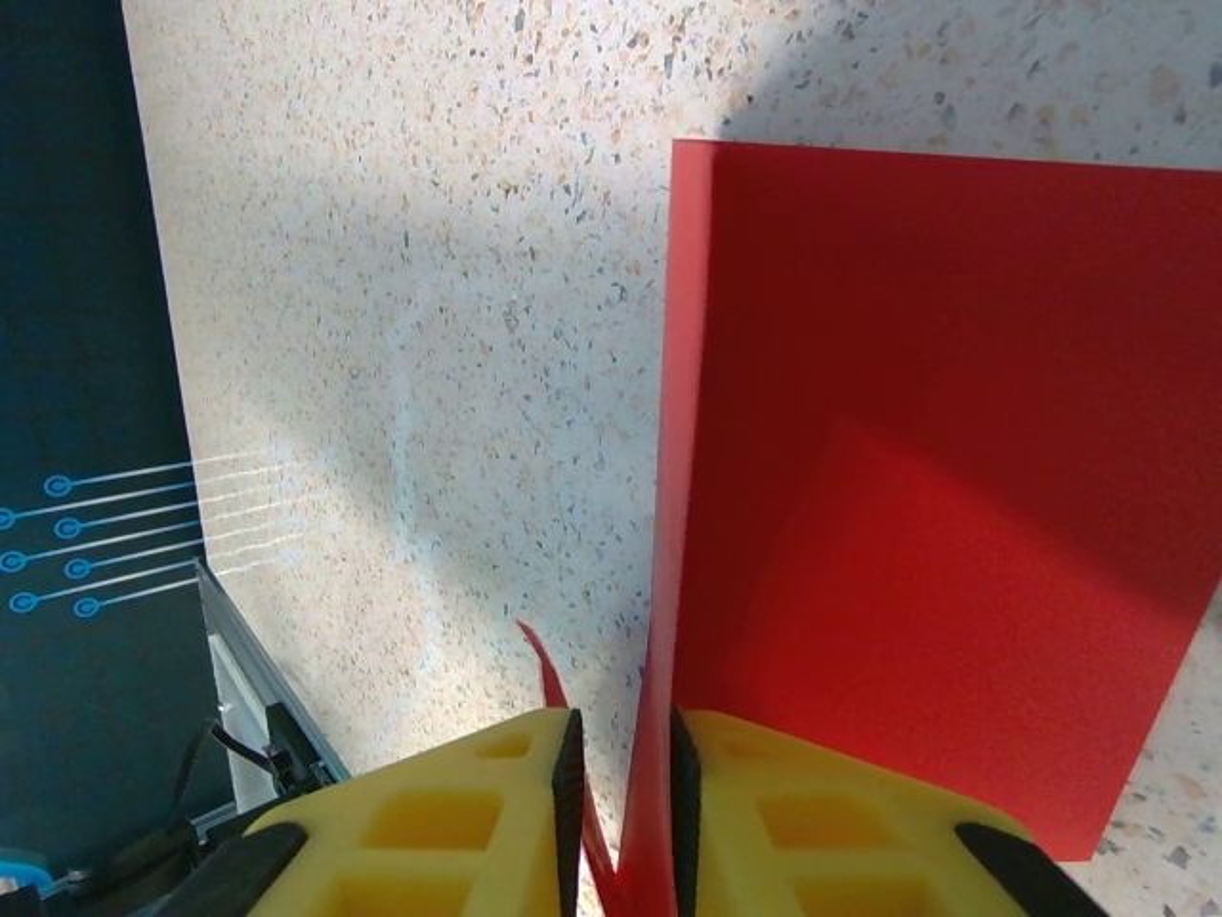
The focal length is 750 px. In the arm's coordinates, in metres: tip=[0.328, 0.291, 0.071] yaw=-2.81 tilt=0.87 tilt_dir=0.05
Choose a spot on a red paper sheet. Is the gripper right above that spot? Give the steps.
Red paper sheet: at (940, 549)
Where the gripper would land: (824, 636)
Offset right in the picture: about 0.014 m
Offset up in the picture: about 0.017 m
Picture right, in the arm's axes = (cos(yaw), sin(yaw)) = (cos(-2.81), sin(-2.81)) = (-0.946, -0.326)
Picture up, in the arm's axes = (-sin(yaw), cos(yaw)) = (0.326, -0.946)
Move = offset right * picture right + offset up * picture up = 0.014 * (-0.946, -0.326) + 0.017 * (0.326, -0.946) = (-0.008, -0.021) m
Goal = tip + move = (0.328, 0.291) + (-0.008, -0.021) = (0.320, 0.270) m
Length of the move = sqrt((-0.008)^2 + (-0.021)^2) = 0.022 m
Lined up (within 0.02 m)? 0.022 >= 0.02, so no
